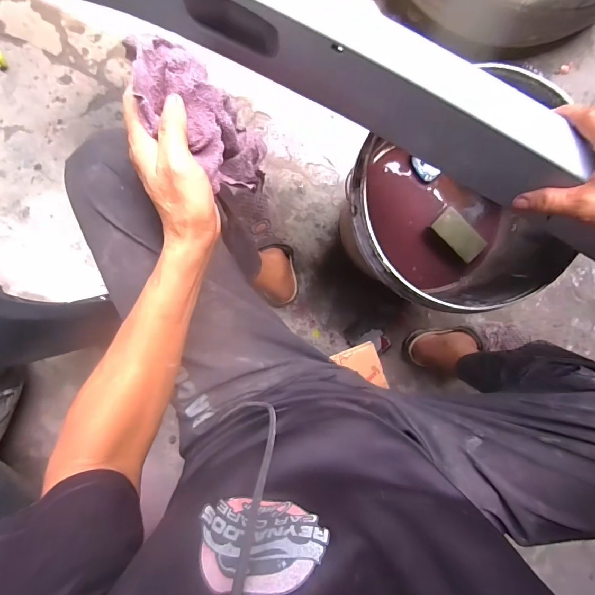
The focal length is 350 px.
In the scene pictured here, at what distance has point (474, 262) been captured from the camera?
629mm

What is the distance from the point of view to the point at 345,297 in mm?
831

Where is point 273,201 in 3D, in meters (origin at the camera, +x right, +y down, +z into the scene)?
(-0.052, -0.211, 0.772)

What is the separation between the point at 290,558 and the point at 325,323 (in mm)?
625

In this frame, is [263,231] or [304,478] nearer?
[304,478]

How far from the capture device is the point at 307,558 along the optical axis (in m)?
0.208

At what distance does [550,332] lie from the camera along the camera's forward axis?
0.827 meters

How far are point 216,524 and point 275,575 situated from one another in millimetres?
53

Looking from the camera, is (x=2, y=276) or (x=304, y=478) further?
(x=2, y=276)

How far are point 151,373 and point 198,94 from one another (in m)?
0.260

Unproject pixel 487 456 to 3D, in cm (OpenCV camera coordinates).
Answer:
(24.3, 20.3, 44.9)

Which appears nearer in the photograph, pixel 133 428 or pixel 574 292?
pixel 133 428

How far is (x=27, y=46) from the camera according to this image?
2.489 feet

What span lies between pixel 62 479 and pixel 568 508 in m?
0.528

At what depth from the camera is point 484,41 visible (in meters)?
0.709

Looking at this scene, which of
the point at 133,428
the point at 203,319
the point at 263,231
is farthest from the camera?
the point at 263,231

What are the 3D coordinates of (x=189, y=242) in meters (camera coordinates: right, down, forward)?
(-0.096, -0.048, 0.310)

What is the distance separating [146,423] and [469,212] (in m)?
0.593

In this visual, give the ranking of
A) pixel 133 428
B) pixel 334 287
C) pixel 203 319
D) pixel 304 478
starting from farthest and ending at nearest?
1. pixel 334 287
2. pixel 203 319
3. pixel 133 428
4. pixel 304 478

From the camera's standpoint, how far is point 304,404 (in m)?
0.375

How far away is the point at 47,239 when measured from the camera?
817 mm

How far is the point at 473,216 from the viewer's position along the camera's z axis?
2.022 feet

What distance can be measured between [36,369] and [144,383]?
654 millimetres
